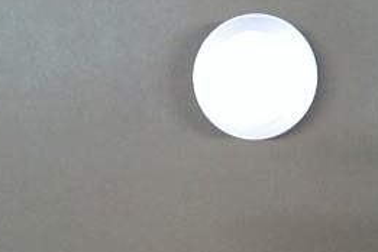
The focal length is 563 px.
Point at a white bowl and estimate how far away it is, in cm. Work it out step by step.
Position in the image: (254, 75)
Endpoints: (254, 13), (254, 139)
Span in pixels = 139 − 13 = 126 px
Actual span ≈ 12.5 cm
Depth = focal length × actual span / span in pixels = 563 × 12.5 / 126 = 55.9 cm
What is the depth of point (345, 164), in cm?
59.7
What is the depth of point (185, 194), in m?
0.606
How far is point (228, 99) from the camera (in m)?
0.572
